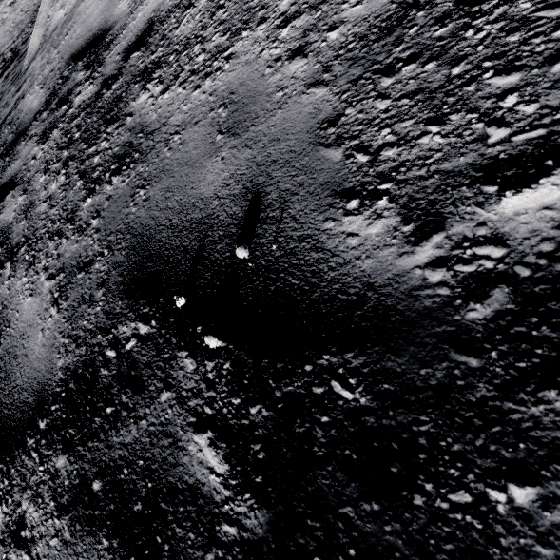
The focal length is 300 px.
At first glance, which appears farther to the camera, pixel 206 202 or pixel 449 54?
pixel 206 202

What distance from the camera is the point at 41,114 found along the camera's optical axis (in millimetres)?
3743

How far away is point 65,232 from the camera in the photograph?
211 cm

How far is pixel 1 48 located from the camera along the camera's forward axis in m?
24.3

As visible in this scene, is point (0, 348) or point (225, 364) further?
point (0, 348)

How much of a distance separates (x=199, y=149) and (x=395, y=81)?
3.19ft

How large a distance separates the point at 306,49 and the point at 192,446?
168 cm

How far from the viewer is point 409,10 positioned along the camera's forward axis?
112cm

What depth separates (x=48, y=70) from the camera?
428cm

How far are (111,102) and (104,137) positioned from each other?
425 mm

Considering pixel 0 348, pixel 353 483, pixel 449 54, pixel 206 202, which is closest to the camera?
pixel 353 483

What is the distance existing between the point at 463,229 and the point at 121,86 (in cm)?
292

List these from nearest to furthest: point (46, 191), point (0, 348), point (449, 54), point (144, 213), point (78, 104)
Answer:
1. point (449, 54)
2. point (144, 213)
3. point (0, 348)
4. point (46, 191)
5. point (78, 104)

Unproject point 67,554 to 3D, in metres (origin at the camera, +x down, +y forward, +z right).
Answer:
(0.98, 1.10, -0.76)

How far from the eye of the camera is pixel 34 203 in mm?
2684

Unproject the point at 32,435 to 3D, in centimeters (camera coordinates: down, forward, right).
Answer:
(75, 147, -118)

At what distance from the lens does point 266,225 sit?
3.73 ft

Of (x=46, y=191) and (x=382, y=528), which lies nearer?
(x=382, y=528)

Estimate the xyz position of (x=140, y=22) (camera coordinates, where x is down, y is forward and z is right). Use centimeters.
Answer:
(-234, 272, -127)

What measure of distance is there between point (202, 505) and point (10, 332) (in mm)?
1934

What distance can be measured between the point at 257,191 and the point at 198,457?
0.97 meters

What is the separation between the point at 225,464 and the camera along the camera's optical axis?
2.95 feet

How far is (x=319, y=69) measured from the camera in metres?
1.28
